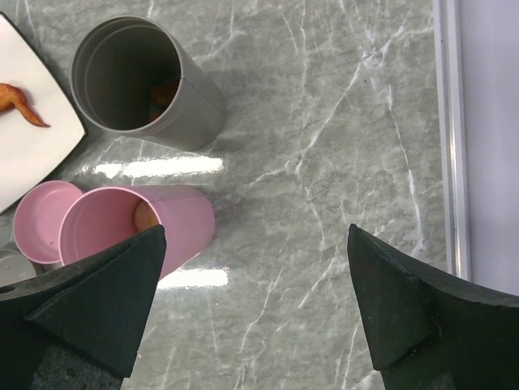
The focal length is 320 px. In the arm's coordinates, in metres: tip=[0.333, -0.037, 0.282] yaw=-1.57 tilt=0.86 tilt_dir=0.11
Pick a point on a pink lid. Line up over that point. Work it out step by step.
Pink lid: at (40, 213)
Spot straight below the gripper: (289, 203)
Offset right in the image ≈ -0.353 m
Offset up in the image ≈ -0.016 m
Image right, in the arm's axes = (cos(yaw), sin(yaw)) = (cos(-1.57), sin(-1.57)) = (0.001, -1.000)
Image up, in the arm's axes = (-sin(yaw), cos(yaw)) = (1.000, 0.001)
Move = offset right × image right + offset up × image up = -0.353 × (0.001, -1.000) + (-0.016) × (1.000, 0.001) = (-0.016, 0.353) m
Goal = tip + move = (0.333, -0.037) + (-0.016, 0.353) = (0.317, 0.316) m
Length of the move = √((-0.016)² + 0.353²) = 0.353 m
Already lined up (within 0.02 m)? 0.353 ≥ 0.02, so no
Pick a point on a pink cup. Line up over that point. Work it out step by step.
Pink cup: at (98, 221)
Spot straight below the gripper: (289, 203)
Offset right in the image ≈ -0.195 m
Offset up in the image ≈ -0.015 m
Image right, in the arm's axes = (cos(yaw), sin(yaw)) = (cos(-1.57), sin(-1.57)) = (0.001, -1.000)
Image up, in the arm's axes = (-sin(yaw), cos(yaw)) = (1.000, 0.001)
Move = offset right × image right + offset up × image up = -0.195 × (0.001, -1.000) + (-0.015) × (1.000, 0.001) = (-0.015, 0.195) m
Goal = tip + move = (0.333, -0.037) + (-0.015, 0.195) = (0.318, 0.158) m
Length of the move = √((-0.015)² + 0.195²) = 0.196 m
Already lined up (within 0.02 m)? 0.196 ≥ 0.02, so no
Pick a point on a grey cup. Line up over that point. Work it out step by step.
Grey cup: at (128, 54)
Spot straight below the gripper: (289, 203)
Offset right in the image ≈ -0.159 m
Offset up in the image ≈ 0.157 m
Image right, in the arm's axes = (cos(yaw), sin(yaw)) = (cos(-1.57), sin(-1.57)) = (0.001, -1.000)
Image up, in the arm's axes = (-sin(yaw), cos(yaw)) = (1.000, 0.001)
Move = offset right × image right + offset up × image up = -0.159 × (0.001, -1.000) + 0.157 × (1.000, 0.001) = (0.157, 0.159) m
Goal = tip + move = (0.333, -0.037) + (0.157, 0.159) = (0.490, 0.122) m
Length of the move = √(0.157² + 0.159²) = 0.223 m
Already lined up (within 0.02 m)? 0.223 ≥ 0.02, so no
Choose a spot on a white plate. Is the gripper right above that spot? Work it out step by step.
White plate: at (33, 150)
Spot straight below the gripper: (289, 203)
Offset right in the image ≈ -0.361 m
Offset up in the image ≈ 0.072 m
Image right, in the arm's axes = (cos(yaw), sin(yaw)) = (cos(-1.57), sin(-1.57)) = (0.001, -1.000)
Image up, in the arm's axes = (-sin(yaw), cos(yaw)) = (1.000, 0.001)
Move = offset right × image right + offset up × image up = -0.361 × (0.001, -1.000) + 0.072 × (1.000, 0.001) = (0.072, 0.361) m
Goal = tip + move = (0.333, -0.037) + (0.072, 0.361) = (0.405, 0.324) m
Length of the move = √(0.072² + 0.361²) = 0.368 m
Lined up (within 0.02 m)? 0.368 ≥ 0.02, so no
